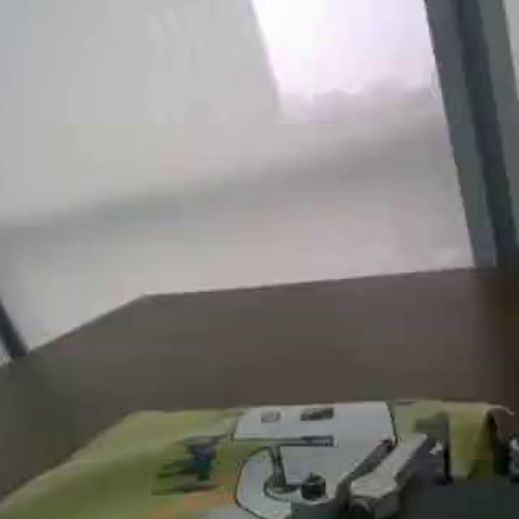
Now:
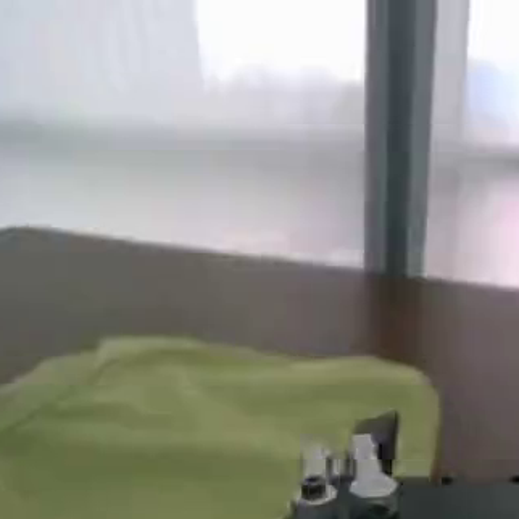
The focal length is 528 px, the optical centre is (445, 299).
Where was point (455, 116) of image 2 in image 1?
out of view
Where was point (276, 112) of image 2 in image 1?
[354, 124]
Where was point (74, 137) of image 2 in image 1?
[181, 199]
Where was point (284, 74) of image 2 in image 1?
[354, 84]
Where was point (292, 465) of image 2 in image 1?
out of view
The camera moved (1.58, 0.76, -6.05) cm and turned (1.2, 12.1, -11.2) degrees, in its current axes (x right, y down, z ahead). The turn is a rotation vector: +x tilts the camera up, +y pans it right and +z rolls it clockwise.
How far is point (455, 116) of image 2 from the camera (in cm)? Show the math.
In image 1: out of view, so can't triangulate
Depth ≈ 78.0 cm
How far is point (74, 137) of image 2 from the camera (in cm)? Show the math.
In image 1: (181, 199)
Lens distortion: too large to triangulate
Depth ≈ 87.8 cm
